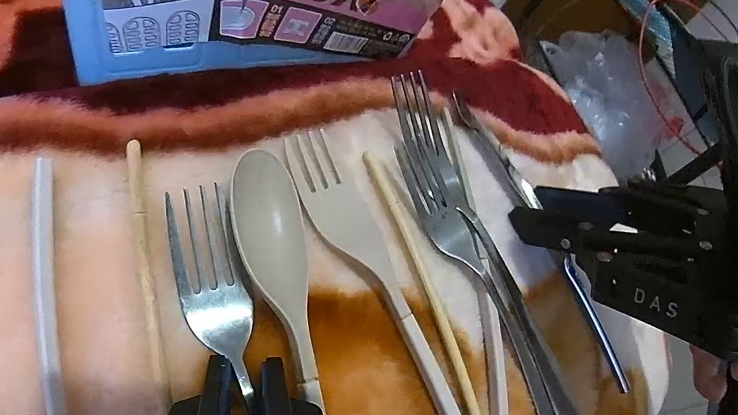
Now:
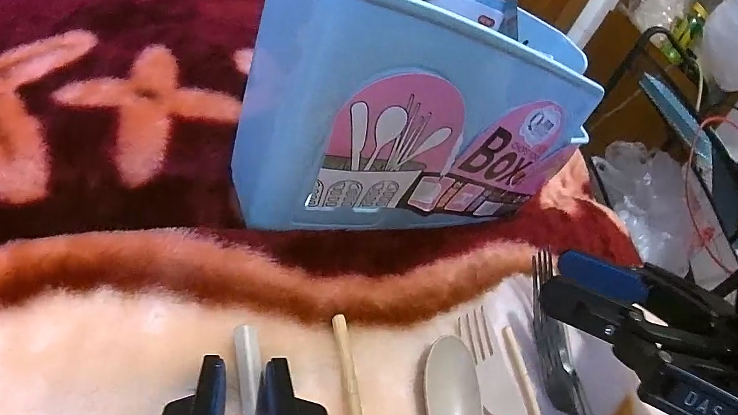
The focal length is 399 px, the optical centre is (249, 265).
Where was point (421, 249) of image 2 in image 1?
[254, 82]
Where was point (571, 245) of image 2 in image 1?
[478, 92]
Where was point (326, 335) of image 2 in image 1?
[123, 162]
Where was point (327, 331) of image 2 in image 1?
[124, 158]
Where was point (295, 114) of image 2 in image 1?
out of view
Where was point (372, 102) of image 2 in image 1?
out of view
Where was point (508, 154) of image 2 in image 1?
out of view
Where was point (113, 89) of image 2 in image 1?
out of view
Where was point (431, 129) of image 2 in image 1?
out of view
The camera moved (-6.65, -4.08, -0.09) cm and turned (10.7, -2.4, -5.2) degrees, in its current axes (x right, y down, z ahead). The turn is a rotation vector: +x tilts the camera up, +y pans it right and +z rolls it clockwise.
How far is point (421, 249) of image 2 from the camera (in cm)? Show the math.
Same point in image 1: (254, 82)
Lens distortion: too large to triangulate
Depth ≈ 17.7 cm
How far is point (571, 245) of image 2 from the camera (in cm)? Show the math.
Same point in image 1: (478, 92)
Lens distortion: too large to triangulate
Depth ≈ 21.0 cm
